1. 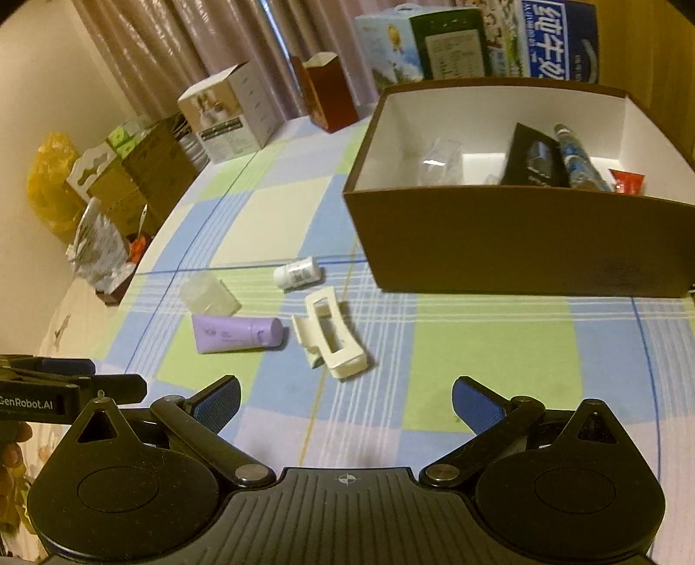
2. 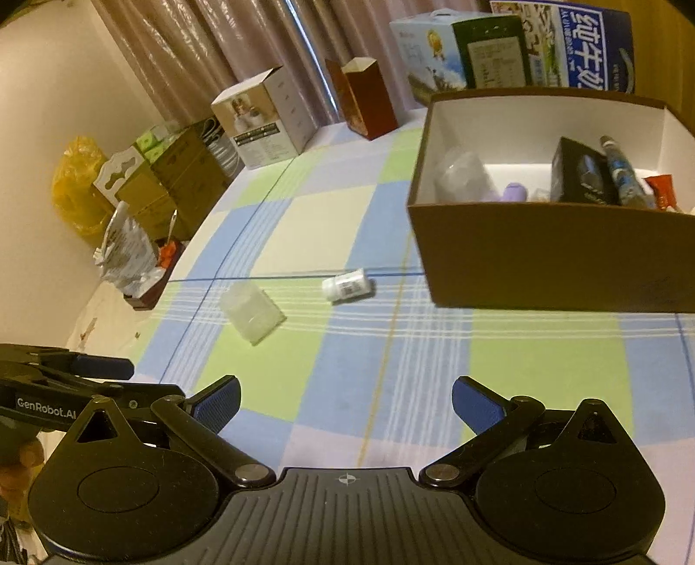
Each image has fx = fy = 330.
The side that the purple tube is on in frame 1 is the left.
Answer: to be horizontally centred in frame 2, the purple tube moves left.
